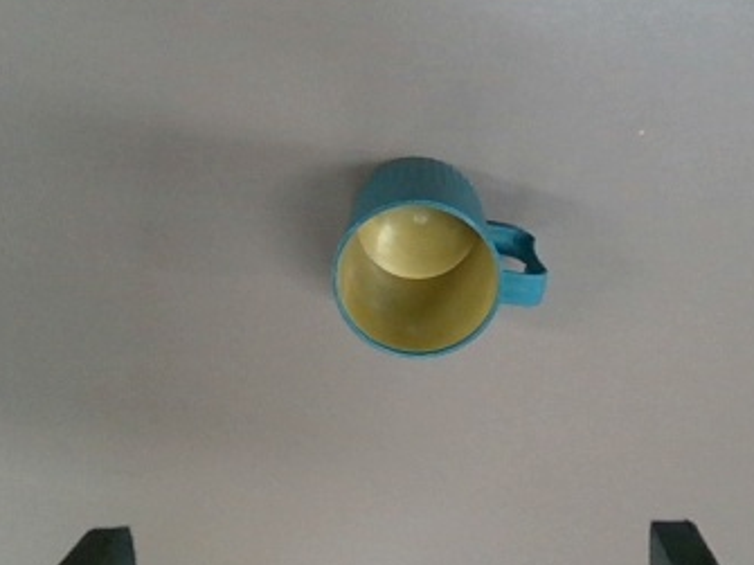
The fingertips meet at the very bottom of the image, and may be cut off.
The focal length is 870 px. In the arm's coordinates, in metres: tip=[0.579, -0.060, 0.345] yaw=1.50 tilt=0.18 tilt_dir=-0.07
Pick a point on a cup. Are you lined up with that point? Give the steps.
Cup: at (424, 275)
Where the gripper would land: (425, 148)
Offset right in the picture ≈ -0.002 m
Offset up in the picture ≈ -0.073 m
Picture right, in the arm's axes = (cos(yaw), sin(yaw)) = (cos(1.50), sin(1.50)) = (0.071, 0.997)
Picture up, in the arm's axes = (-sin(yaw), cos(yaw)) = (-0.997, 0.071)
Move = offset right × picture right + offset up × picture up = -0.002 × (0.071, 0.997) + (-0.073) × (-0.997, 0.071) = (0.073, -0.007) m
Target = tip + move = (0.579, -0.060) + (0.073, -0.007) = (0.652, -0.067) m
Distance to move = √(0.073² + (-0.007)²) = 0.073 m
Lined up (within 0.02 m)? 0.073 ≥ 0.02, so no
